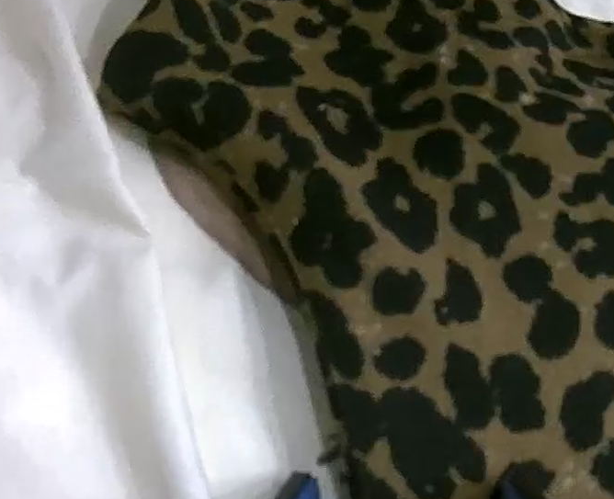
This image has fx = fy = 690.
the spot at pixel x=362, y=23-the spot at pixel x=608, y=262 closer to camera - The spot at pixel x=608, y=262
the spot at pixel x=70, y=323 camera depth - 0.170 meters
the spot at pixel x=255, y=364 z distance from camera - 0.176 meters
the spot at pixel x=139, y=377 range from camera - 0.167 meters
the spot at pixel x=434, y=0 z-depth - 0.237 meters
measured depth of the spot at pixel x=318, y=234 - 0.176 meters
